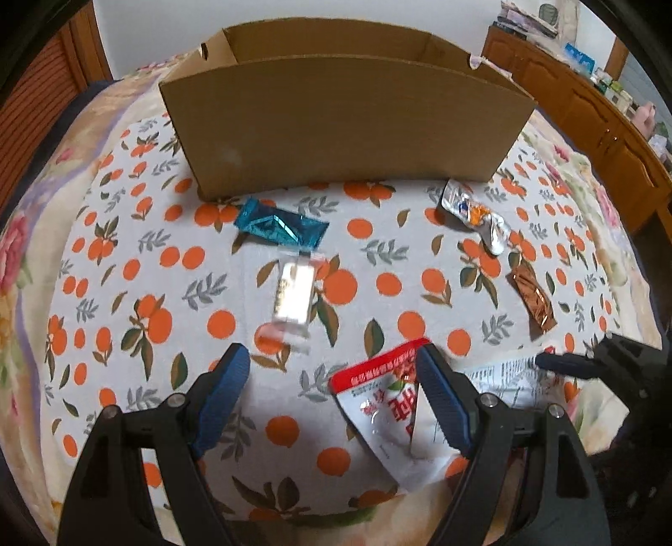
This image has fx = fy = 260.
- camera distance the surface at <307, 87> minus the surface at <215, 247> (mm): -61
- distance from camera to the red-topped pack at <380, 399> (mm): 143
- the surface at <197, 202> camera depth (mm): 210
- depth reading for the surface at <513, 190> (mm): 254
